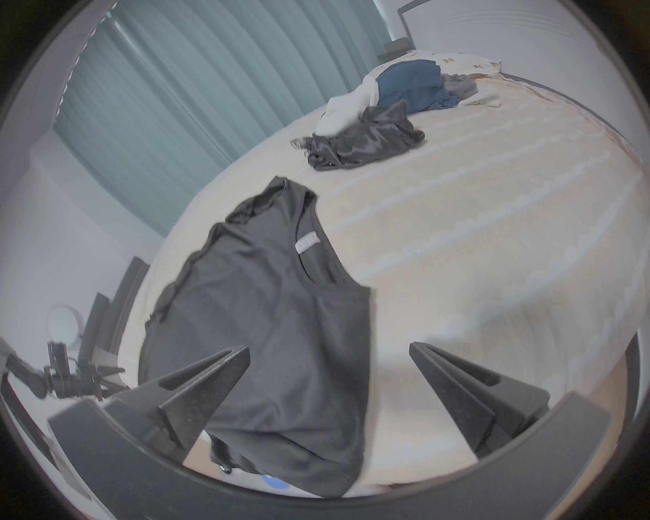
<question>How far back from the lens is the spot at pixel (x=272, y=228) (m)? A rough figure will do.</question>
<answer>Roughly 0.28 m</answer>
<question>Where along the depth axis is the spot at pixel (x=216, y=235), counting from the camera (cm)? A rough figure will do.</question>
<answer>Roughly 38 cm</answer>
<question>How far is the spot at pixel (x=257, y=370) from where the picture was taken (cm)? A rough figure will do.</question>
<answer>Roughly 16 cm</answer>
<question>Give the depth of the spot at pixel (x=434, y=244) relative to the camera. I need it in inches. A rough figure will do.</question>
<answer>Roughly 6 in</answer>
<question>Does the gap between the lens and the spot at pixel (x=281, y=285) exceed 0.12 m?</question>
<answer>Yep</answer>
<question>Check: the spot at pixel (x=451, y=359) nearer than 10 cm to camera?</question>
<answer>Yep</answer>
